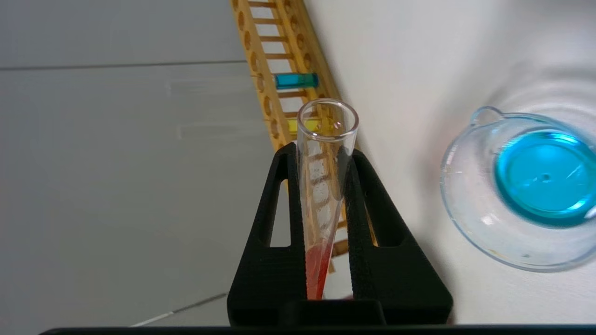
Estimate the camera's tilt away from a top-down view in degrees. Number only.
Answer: 64
